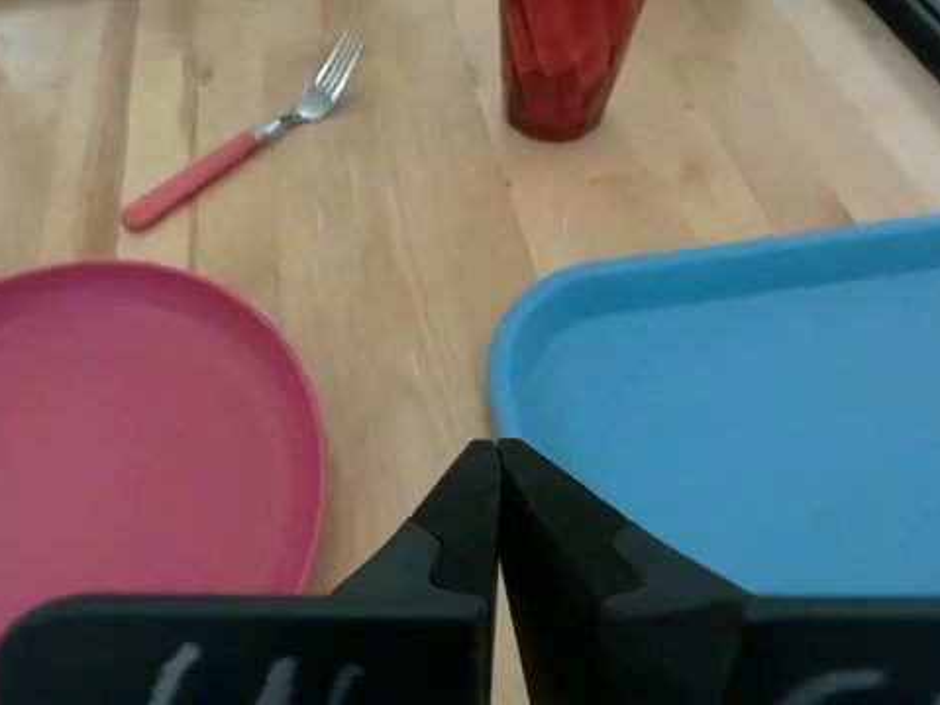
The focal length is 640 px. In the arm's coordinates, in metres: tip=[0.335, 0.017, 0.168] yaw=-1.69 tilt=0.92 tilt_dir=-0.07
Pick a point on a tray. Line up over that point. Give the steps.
Tray: at (787, 389)
Going straight down, the gripper lands at: (484, 628)
Error right in the image ≈ 0.149 m
Error up in the image ≈ 0.104 m
Image right, in the arm's axes = (cos(yaw), sin(yaw)) = (cos(-1.69), sin(-1.69)) = (-0.119, -0.993)
Image up, in the arm's axes = (-sin(yaw), cos(yaw)) = (0.993, -0.119)
Move = error right × image right + error up × image up = 0.149 × (-0.119, -0.993) + 0.104 × (0.993, -0.119) = (0.086, -0.160) m
New position = tip + move = (0.335, 0.017) + (0.086, -0.160) = (0.421, -0.143) m
Length of the move = √(0.086² + (-0.160)²) = 0.182 m
Lined up to begin with (within 0.02 m)? 0.182 ≥ 0.02, so no
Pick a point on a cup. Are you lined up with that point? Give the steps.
Cup: at (566, 34)
Going straight down, the gripper lands at: (484, 628)
Error right in the image ≈ 0.055 m
Error up in the image ≈ 0.275 m
Image right, in the arm's axes = (cos(yaw), sin(yaw)) = (cos(-1.69), sin(-1.69)) = (-0.119, -0.993)
Image up, in the arm's axes = (-sin(yaw), cos(yaw)) = (0.993, -0.119)
Move = error right × image right + error up × image up = 0.055 × (-0.119, -0.993) + 0.275 × (0.993, -0.119) = (0.267, -0.087) m
New position = tip + move = (0.335, 0.017) + (0.267, -0.087) = (0.602, -0.070) m
Length of the move = √(0.267² + (-0.087)²) = 0.281 m
Lined up (within 0.02 m)? 0.281 ≥ 0.02, so no
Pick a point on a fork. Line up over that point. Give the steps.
Fork: at (173, 193)
Going straight down, the gripper lands at: (484, 628)
Error right in the image ≈ -0.173 m
Error up in the image ≈ 0.238 m
Image right, in the arm's axes = (cos(yaw), sin(yaw)) = (cos(-1.69), sin(-1.69)) = (-0.119, -0.993)
Image up, in the arm's axes = (-sin(yaw), cos(yaw)) = (0.993, -0.119)
Move = error right × image right + error up × image up = -0.173 × (-0.119, -0.993) + 0.238 × (0.993, -0.119) = (0.257, 0.143) m
New position = tip + move = (0.335, 0.017) + (0.257, 0.143) = (0.592, 0.160) m
Length of the move = √(0.257² + 0.143²) = 0.294 m
Lined up to begin with (within 0.02 m)? 0.294 ≥ 0.02, so no
